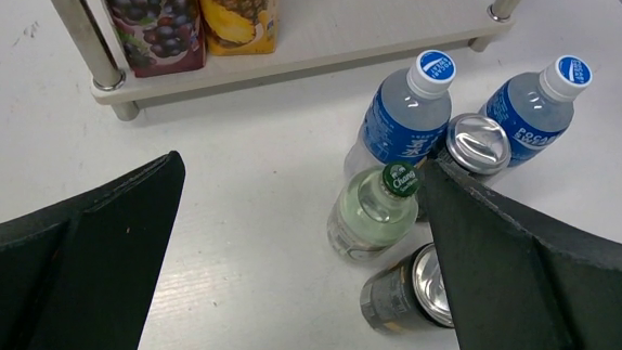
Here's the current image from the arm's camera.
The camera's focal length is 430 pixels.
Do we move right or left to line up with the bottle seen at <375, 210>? My answer: right.
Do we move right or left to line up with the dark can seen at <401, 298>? My answer: right.
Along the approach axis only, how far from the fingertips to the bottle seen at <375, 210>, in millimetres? Roughly 69 mm.
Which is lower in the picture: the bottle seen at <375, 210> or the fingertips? In the picture, the bottle seen at <375, 210> appears lower than the fingertips.
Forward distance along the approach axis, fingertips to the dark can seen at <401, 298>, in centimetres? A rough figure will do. Roughly 1 cm ahead of the tips.
